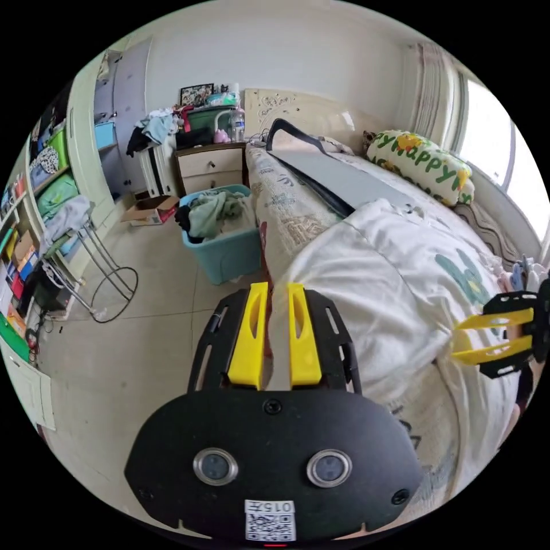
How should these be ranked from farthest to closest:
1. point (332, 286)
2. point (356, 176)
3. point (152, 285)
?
point (152, 285) > point (356, 176) > point (332, 286)

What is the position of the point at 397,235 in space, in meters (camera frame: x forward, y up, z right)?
(0.216, 0.075, 0.199)

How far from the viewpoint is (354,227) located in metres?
0.23

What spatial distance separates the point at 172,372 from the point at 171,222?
3.294 feet

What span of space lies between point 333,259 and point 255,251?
45.3cm

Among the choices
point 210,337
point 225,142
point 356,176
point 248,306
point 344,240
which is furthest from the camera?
point 225,142

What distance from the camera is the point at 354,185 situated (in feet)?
1.26

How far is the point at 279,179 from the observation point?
16.00 inches

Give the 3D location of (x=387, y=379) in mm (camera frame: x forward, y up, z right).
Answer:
(103, -85, 96)

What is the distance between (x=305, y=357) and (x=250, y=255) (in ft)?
1.89

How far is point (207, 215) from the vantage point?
512 millimetres

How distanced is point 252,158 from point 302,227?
0.65m

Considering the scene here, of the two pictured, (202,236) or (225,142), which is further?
(225,142)

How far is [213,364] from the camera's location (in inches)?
2.52

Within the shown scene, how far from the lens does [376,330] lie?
0.433 feet

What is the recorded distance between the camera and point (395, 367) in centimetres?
10.7

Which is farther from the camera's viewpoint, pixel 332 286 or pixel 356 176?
pixel 356 176

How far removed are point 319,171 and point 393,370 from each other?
0.56 metres

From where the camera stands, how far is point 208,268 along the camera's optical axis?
58.0 cm

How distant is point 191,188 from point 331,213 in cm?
118.4

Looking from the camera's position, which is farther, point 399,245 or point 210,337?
point 399,245

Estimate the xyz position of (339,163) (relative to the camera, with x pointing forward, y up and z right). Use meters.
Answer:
(0.654, 0.592, 0.319)

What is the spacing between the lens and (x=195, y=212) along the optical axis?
51.0 centimetres
